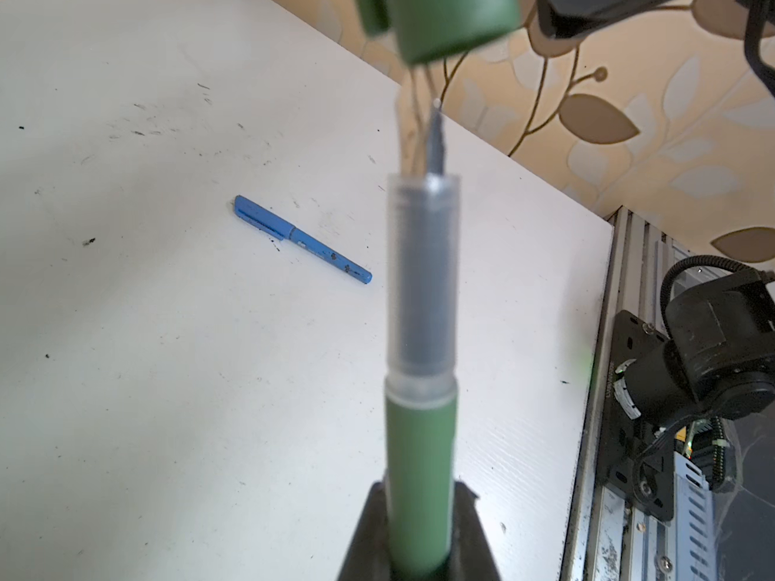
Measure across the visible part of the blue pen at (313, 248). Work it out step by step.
True size ≈ 13.7 cm
Edge pixels: (233, 202), (370, 280)
Apparent size = √((370 − 233)² + (280 − 202)²) = 158 px
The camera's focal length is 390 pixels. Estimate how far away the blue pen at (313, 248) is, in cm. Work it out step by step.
Depth = focal length × true size ÷ apparent size = 390 × 13.7 ÷ 158 = 33.8 cm
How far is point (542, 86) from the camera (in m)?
0.562
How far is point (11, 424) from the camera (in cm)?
22.6
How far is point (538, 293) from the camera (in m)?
0.438
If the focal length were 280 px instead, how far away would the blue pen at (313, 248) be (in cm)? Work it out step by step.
Depth = focal length × true size ÷ apparent size = 280 × 13.7 ÷ 158 = 24.3 cm
